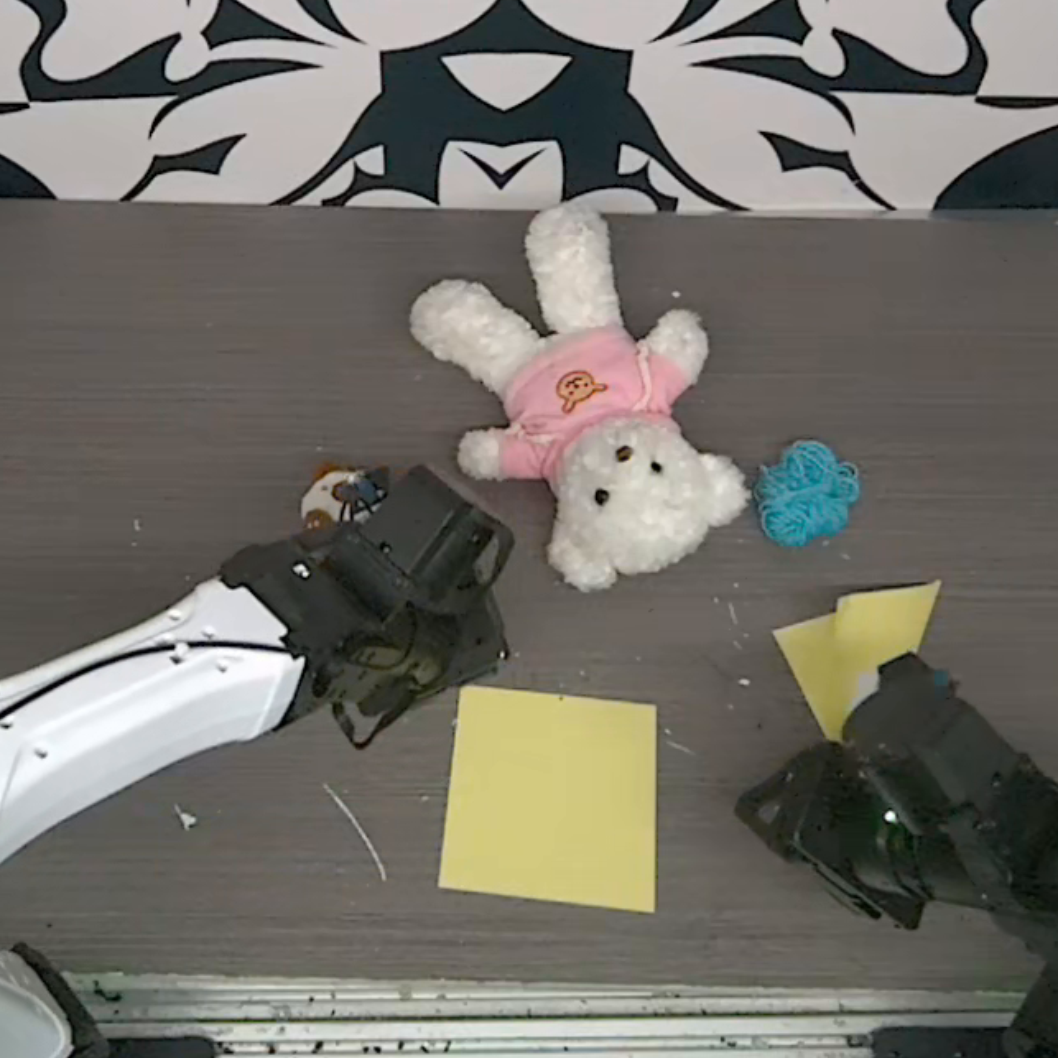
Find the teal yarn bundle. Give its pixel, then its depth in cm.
(807, 499), 100.0 cm
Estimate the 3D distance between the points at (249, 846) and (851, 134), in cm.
83.1
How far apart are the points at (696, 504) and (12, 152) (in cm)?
72.6
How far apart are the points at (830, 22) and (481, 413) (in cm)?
46.7
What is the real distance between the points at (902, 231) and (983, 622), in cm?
44.8
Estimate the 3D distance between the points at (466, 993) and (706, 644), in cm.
30.3
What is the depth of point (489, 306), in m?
1.059
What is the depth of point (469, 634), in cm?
75.4
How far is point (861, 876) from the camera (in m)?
0.692
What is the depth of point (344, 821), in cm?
86.3
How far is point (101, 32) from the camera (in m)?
1.100
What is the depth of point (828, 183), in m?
1.244
